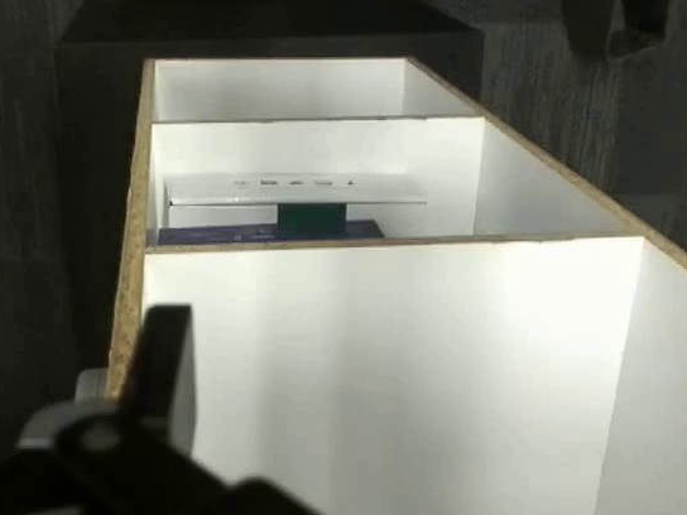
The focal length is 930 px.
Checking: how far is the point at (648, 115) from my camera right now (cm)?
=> about 162.5 cm
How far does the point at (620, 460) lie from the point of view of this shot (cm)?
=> about 56.3 cm
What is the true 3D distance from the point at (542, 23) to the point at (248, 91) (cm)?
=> about 70.2 cm
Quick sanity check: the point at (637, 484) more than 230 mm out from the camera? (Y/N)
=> Y
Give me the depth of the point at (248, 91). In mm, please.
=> about 1015 mm
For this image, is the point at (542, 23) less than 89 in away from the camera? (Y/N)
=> Y
